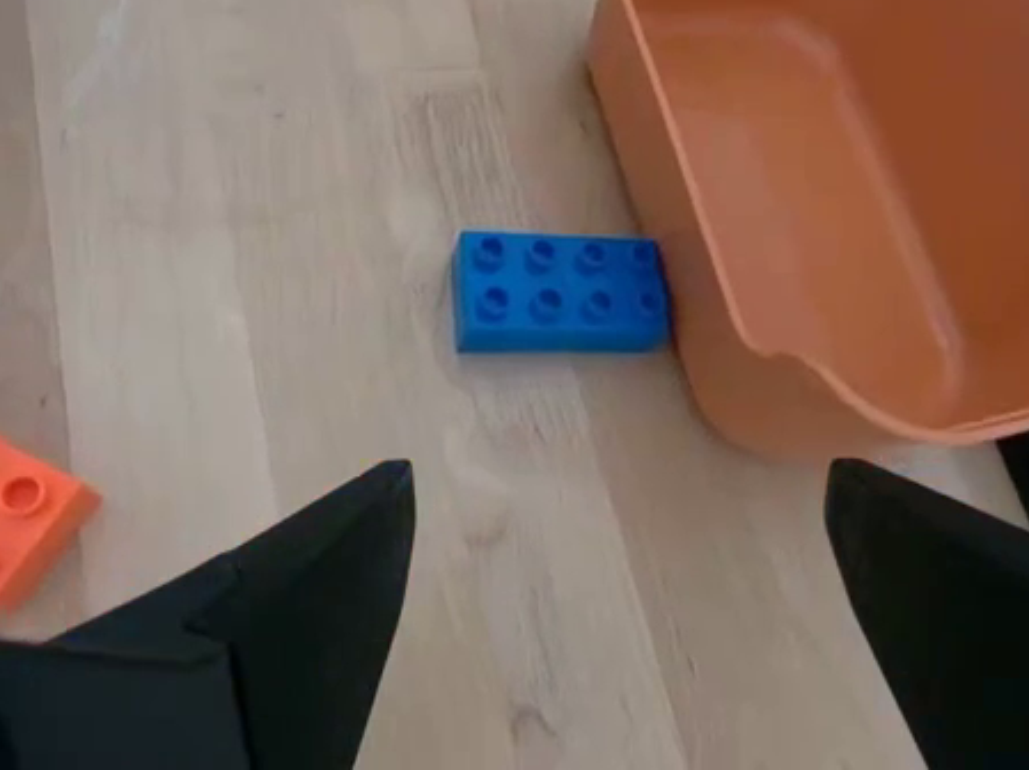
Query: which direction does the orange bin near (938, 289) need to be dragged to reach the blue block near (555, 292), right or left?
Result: left
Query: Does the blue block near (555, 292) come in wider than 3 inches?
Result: no
